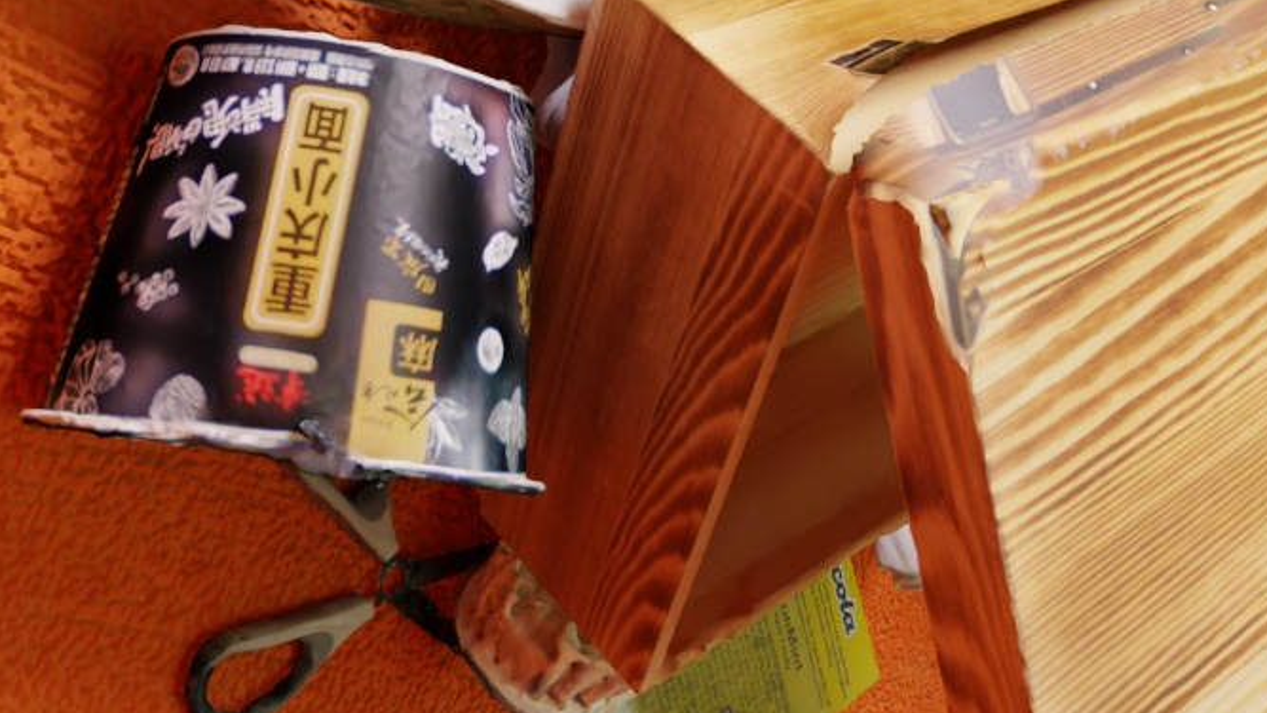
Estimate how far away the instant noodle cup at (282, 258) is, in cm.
48.4
